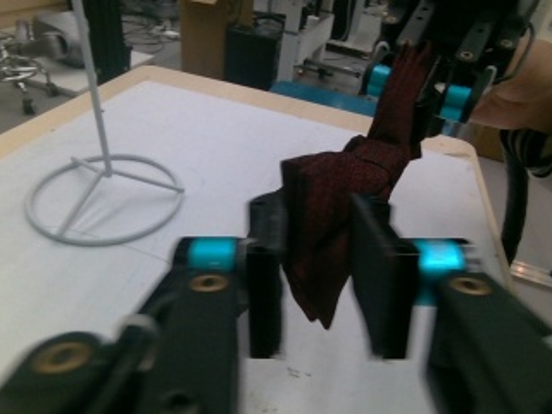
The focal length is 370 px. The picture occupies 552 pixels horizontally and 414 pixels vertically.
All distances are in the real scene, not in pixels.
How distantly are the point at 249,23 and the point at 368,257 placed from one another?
8.748 ft

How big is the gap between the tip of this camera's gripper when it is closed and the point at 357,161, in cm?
3.5

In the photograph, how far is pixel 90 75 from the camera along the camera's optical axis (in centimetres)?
27.5

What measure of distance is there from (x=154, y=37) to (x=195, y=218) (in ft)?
9.529

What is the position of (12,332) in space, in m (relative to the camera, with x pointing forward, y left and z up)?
(0.240, 0.170, -0.081)

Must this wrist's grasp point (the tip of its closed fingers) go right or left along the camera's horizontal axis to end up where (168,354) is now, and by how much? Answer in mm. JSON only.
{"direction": "left", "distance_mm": 26}

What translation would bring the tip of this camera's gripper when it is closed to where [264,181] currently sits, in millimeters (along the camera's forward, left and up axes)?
(298, 24, 34)

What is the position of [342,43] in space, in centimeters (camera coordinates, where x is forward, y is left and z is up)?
(312.4, -55.8, 137.2)

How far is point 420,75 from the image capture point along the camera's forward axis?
0.159 m

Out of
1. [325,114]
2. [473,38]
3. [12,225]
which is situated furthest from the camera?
[325,114]

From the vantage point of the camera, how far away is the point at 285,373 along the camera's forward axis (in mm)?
244

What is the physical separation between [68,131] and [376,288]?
1.489 feet

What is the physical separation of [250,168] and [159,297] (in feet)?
1.190

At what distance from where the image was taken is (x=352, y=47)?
3.119 metres

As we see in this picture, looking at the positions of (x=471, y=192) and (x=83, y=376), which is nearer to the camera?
(x=83, y=376)

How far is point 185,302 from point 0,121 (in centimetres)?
194.3

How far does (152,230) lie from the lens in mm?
326

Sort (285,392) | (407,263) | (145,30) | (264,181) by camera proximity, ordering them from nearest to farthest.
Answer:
(407,263)
(285,392)
(264,181)
(145,30)

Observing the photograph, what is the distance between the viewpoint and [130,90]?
0.546m

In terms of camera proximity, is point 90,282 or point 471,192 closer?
point 90,282

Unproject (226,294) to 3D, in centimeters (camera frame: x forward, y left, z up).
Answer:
(6.6, 0.9, -1.5)

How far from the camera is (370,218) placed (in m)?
0.091

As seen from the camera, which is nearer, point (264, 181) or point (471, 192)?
point (264, 181)

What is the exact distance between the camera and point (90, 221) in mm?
327

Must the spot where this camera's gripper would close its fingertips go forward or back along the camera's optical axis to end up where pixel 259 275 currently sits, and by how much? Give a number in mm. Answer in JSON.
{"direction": "back", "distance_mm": 34}

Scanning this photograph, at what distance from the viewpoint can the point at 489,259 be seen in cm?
36.6

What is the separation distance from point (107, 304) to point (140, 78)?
18.42 inches
